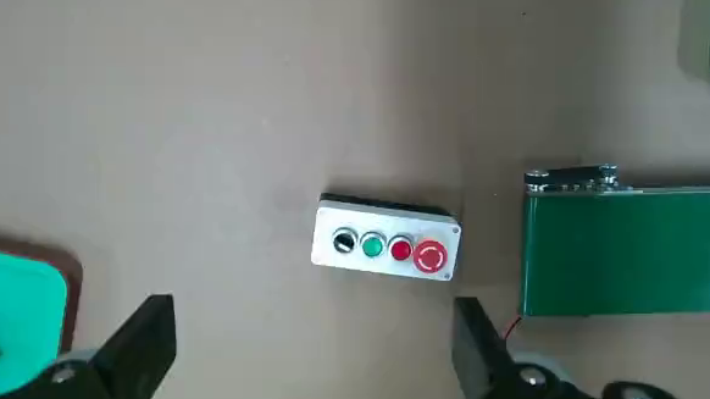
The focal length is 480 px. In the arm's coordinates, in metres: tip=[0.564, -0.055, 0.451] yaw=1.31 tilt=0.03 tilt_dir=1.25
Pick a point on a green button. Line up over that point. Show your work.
Green button: at (371, 247)
Going straight down, the gripper lands at: (331, 144)
Offset right in the image ≈ 0.046 m
Offset up in the image ≈ -0.110 m
Image right, in the arm's axes = (cos(yaw), sin(yaw)) = (cos(1.31), sin(1.31)) = (0.258, 0.966)
Image up, in the arm's axes = (-sin(yaw), cos(yaw)) = (-0.966, 0.258)
Move = offset right * image right + offset up * image up = 0.046 * (0.258, 0.966) + (-0.110) * (-0.966, 0.258) = (0.118, 0.016) m
New position = tip + move = (0.564, -0.055) + (0.118, 0.016) = (0.682, -0.039) m
Distance to move = sqrt(0.118^2 + 0.016^2) = 0.119 m
Lined up before moving (within 0.02 m)? 0.119 >= 0.02, so no
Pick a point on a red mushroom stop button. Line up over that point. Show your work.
Red mushroom stop button: at (431, 256)
Going straight down, the gripper lands at: (331, 144)
Offset right in the image ≈ 0.114 m
Offset up in the image ≈ -0.120 m
Image right, in the arm's axes = (cos(yaw), sin(yaw)) = (cos(1.31), sin(1.31)) = (0.258, 0.966)
Image up, in the arm's axes = (-sin(yaw), cos(yaw)) = (-0.966, 0.258)
Move = offset right * image right + offset up * image up = 0.114 * (0.258, 0.966) + (-0.120) * (-0.966, 0.258) = (0.145, 0.079) m
New position = tip + move = (0.564, -0.055) + (0.145, 0.079) = (0.709, 0.024) m
Distance to move = sqrt(0.145^2 + 0.079^2) = 0.165 m
Lined up before moving (within 0.02 m)? 0.165 >= 0.02, so no
